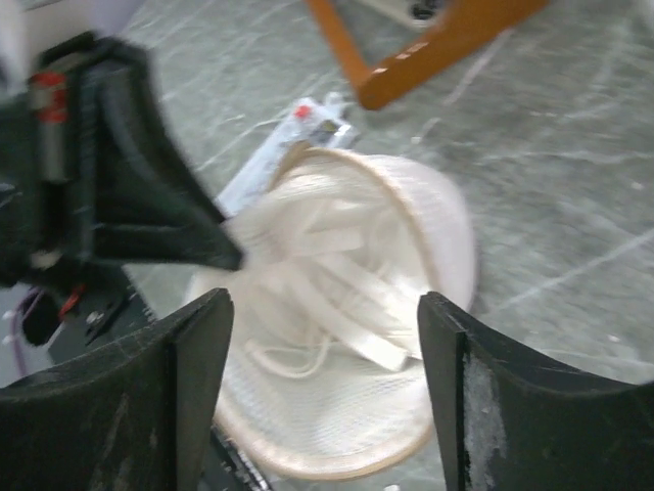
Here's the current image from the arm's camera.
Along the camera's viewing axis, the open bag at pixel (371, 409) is 25.4 centimetres out.
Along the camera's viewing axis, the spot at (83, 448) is 6.5 centimetres out.
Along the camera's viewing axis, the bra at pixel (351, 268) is 32.4 centimetres out.
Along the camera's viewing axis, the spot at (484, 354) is 8.6 centimetres out.
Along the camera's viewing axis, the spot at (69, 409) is 6.2 centimetres out.
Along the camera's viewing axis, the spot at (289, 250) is 28.2 centimetres out.
